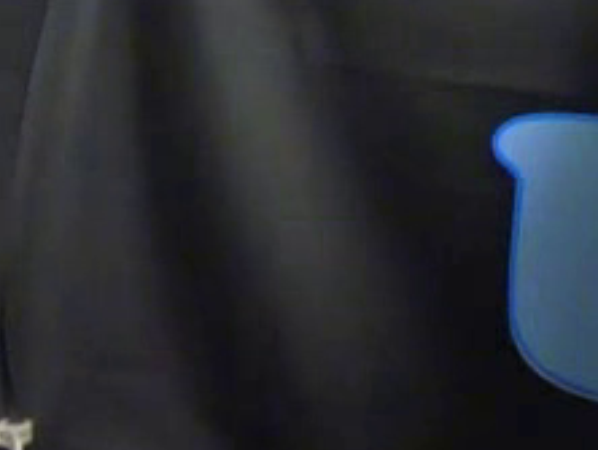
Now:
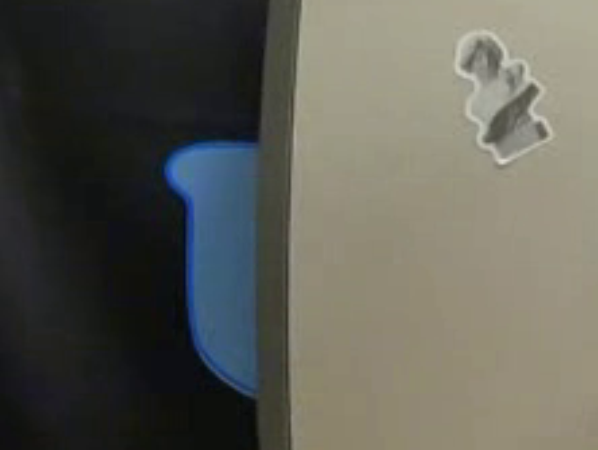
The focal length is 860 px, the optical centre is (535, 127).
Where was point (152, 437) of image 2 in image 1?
[450, 440]
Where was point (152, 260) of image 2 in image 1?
[470, 242]
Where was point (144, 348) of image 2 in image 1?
[449, 341]
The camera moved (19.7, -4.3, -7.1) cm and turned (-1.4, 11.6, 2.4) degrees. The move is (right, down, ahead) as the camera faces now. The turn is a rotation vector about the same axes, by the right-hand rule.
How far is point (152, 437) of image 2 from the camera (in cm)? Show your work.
Match in image 1: (450, 440)
Lens distortion: too large to triangulate
Estimated depth ≈ 80.8 cm
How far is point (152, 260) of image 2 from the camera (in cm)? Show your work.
Match in image 1: (470, 242)
Lens distortion: too large to triangulate
Estimated depth ≈ 84.3 cm
